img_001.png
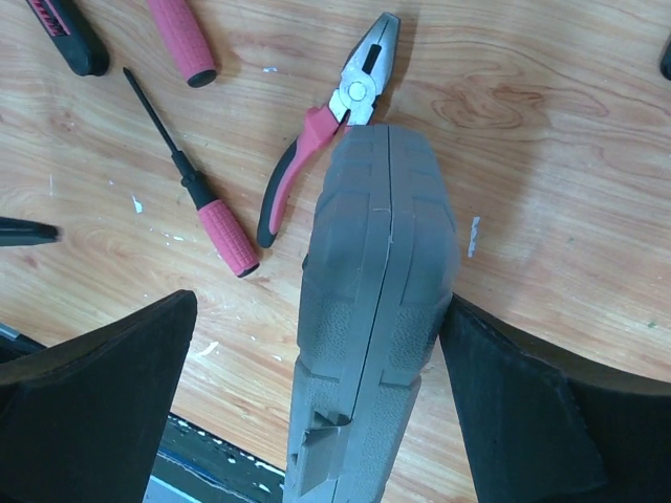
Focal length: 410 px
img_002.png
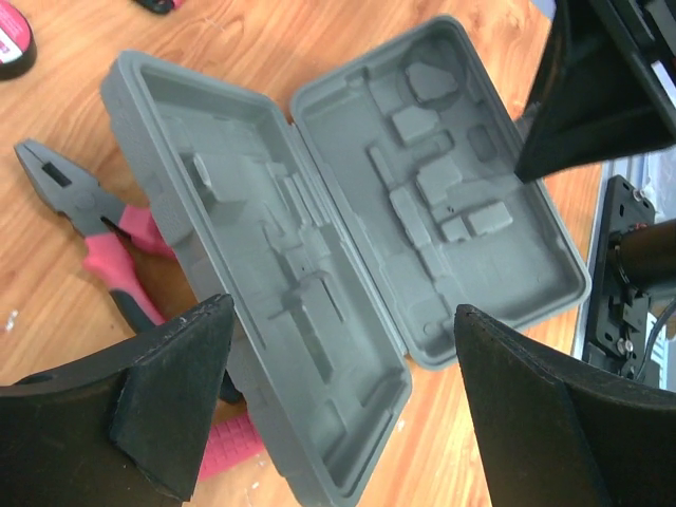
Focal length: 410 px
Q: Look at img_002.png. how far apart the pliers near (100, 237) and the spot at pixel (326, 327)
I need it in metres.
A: 0.119 m
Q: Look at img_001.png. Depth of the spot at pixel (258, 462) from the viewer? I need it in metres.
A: 0.408 m
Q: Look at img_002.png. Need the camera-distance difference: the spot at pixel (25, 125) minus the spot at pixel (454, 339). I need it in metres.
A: -0.061 m
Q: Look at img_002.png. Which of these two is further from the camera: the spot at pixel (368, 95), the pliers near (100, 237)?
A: The spot at pixel (368, 95)
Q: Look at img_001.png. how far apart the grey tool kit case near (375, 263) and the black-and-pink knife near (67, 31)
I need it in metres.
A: 0.275 m
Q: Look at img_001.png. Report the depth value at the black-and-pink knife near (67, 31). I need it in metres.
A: 0.261 m
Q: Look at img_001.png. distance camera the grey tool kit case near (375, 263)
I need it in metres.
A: 0.116 m
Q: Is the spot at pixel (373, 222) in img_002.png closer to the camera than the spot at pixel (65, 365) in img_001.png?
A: Nope
